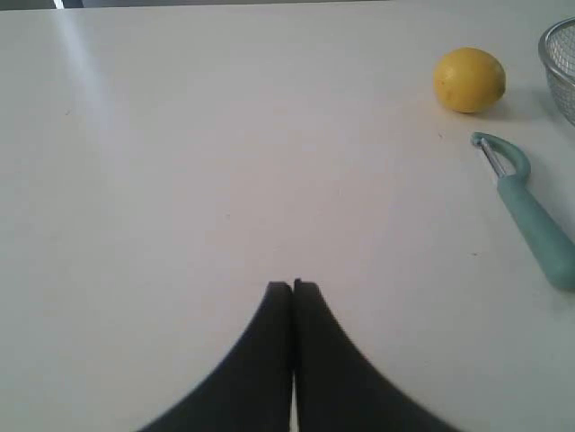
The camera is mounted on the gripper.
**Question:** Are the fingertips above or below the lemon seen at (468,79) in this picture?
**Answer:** below

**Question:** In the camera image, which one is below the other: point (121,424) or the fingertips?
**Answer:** point (121,424)

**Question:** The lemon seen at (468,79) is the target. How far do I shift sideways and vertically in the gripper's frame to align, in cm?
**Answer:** 15.8 right and 3.0 up

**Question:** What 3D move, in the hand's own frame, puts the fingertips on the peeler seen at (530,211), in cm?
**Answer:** 16.4 right, 4.4 down and 18.0 forward

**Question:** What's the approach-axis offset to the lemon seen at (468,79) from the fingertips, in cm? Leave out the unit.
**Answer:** 30.2

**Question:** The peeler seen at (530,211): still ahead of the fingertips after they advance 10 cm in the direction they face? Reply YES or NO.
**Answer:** YES

